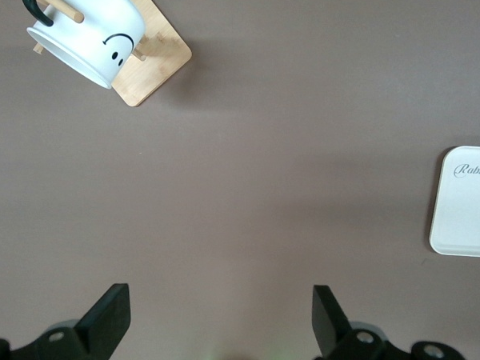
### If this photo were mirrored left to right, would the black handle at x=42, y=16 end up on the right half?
yes

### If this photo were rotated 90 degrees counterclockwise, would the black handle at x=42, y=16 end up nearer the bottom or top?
bottom

